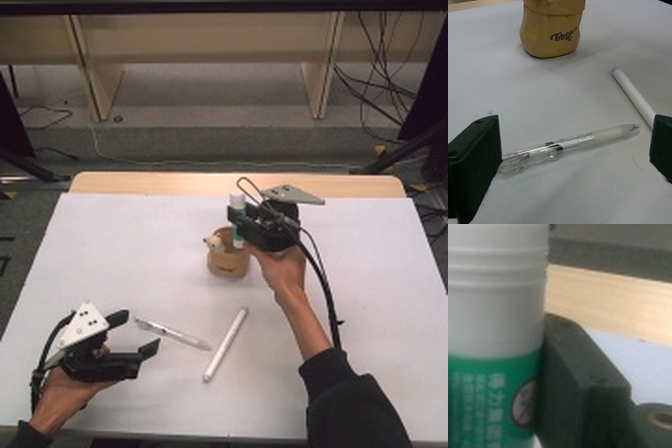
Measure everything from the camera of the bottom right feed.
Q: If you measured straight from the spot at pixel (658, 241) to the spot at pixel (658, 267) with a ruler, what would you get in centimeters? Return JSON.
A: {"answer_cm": 16.5}
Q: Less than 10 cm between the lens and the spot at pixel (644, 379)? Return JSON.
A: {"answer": false}
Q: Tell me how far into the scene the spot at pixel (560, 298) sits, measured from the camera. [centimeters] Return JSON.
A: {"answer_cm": 39.6}
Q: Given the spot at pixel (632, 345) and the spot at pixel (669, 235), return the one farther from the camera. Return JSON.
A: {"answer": "spot at pixel (669, 235)"}
